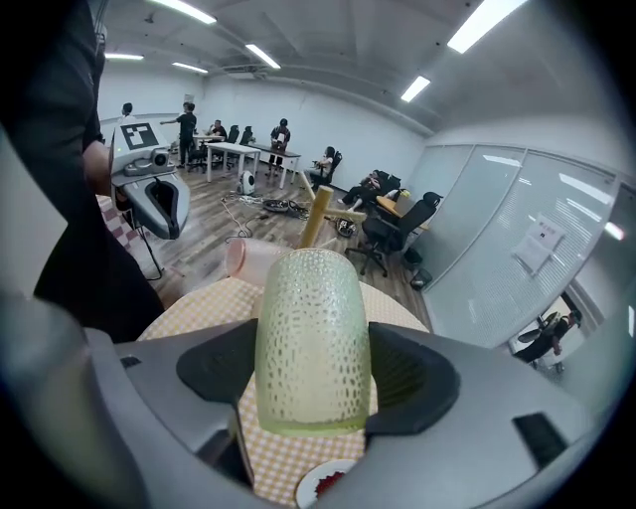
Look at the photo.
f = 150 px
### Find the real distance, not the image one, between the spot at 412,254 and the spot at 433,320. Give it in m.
As the crow flies, the spot at 412,254 to the spot at 433,320 is 1.13 m.

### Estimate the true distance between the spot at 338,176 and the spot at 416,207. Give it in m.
The Euclidean distance from the spot at 338,176 to the spot at 416,207 measures 3.09 m.

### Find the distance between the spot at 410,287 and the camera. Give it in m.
Relative to the camera, the spot at 410,287 sits at a depth of 1.97 m.

